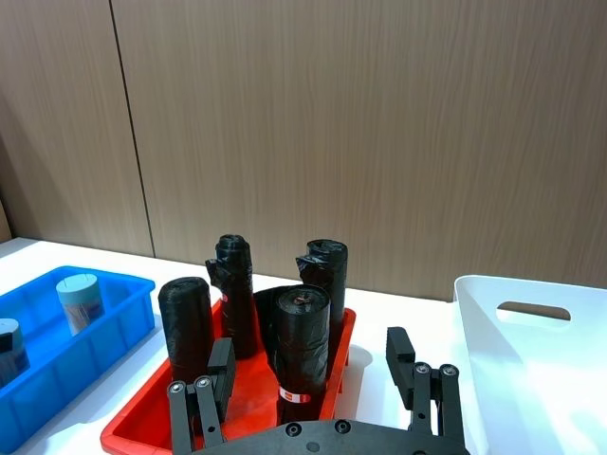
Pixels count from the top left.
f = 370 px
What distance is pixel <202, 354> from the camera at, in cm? I'd say 34.7 centimeters.
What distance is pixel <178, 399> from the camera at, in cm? I'd say 13.0 centimeters.
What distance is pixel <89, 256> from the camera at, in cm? I'd say 77.5 centimeters.
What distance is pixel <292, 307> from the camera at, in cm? I'd say 30.5 centimeters.
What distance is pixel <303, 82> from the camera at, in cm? I'd say 55.6 centimeters.
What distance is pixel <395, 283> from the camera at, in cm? I'd say 62.7 centimeters.
